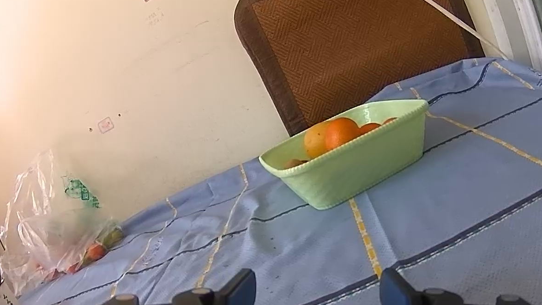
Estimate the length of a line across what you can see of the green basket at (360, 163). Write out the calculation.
Real size: about 15.3 cm
Edges: (286, 184), (425, 115)
Size in pixels = sqrt((425 - 286)^2 + (184 - 115)^2) = 155 px
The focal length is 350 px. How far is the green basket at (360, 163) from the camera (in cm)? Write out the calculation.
Distance from the camera = focal length * real size / size in pixels = 350 * 15.3 / 155 = 34.5 cm
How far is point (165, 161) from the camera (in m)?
0.612
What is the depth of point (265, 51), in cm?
52.6
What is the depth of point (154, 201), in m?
0.641
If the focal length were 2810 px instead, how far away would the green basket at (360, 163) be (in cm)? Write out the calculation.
Distance from the camera = focal length * real size / size in pixels = 2810 * 15.3 / 155 = 277.4 cm
